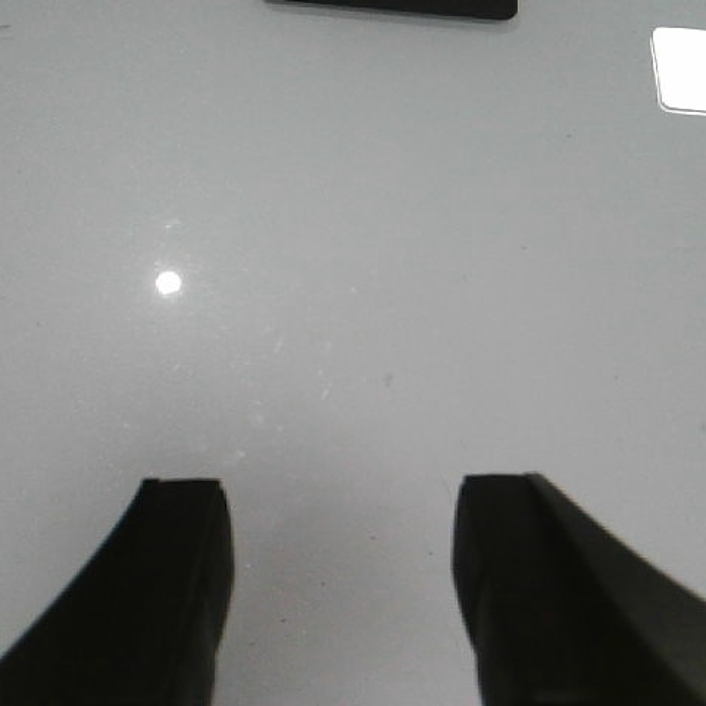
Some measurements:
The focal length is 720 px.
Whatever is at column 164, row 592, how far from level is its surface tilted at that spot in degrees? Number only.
44
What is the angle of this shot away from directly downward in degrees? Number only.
26
